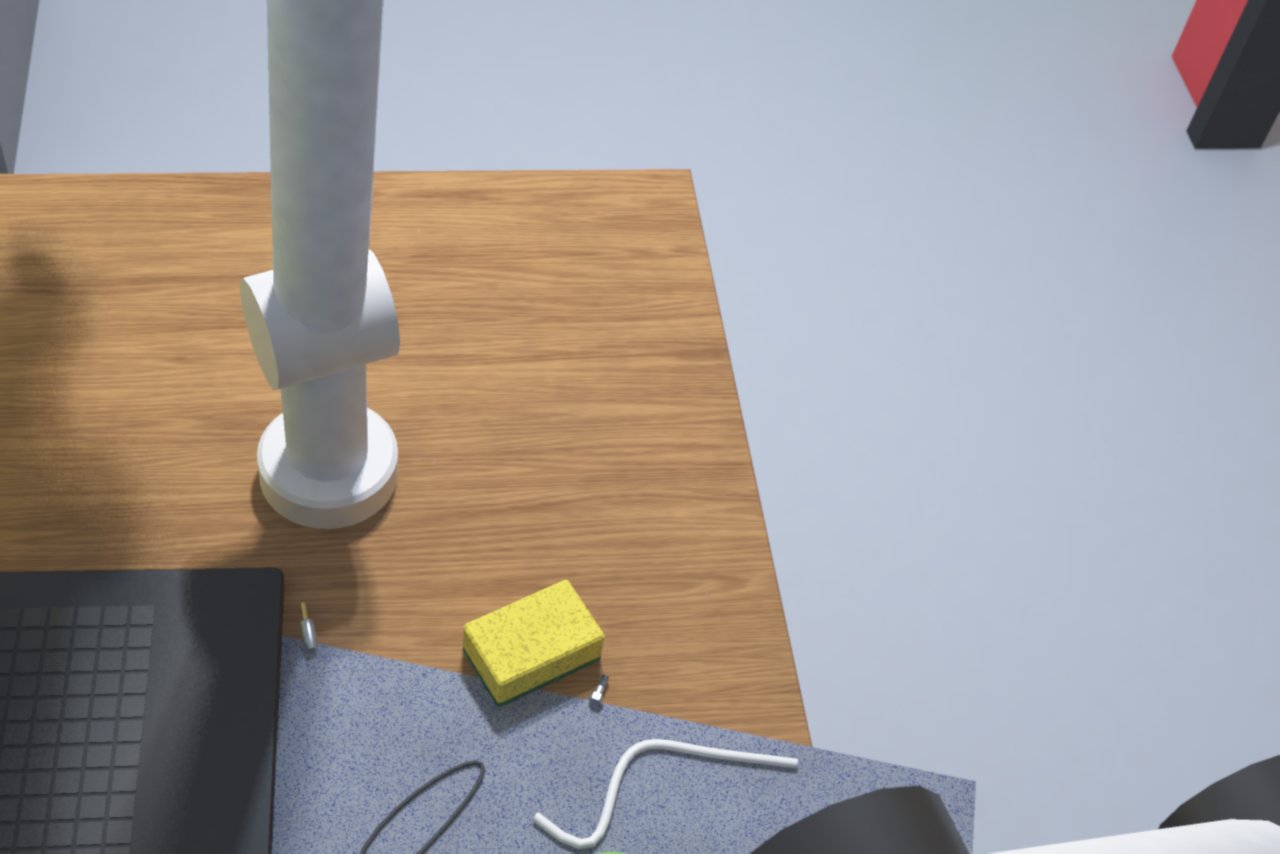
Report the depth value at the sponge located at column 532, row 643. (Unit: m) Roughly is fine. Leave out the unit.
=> 1.2
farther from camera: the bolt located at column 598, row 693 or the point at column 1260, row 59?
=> point at column 1260, row 59
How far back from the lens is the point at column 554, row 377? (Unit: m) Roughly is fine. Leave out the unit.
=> 1.4
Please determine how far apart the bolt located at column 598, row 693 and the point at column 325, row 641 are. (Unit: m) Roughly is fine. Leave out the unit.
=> 0.2
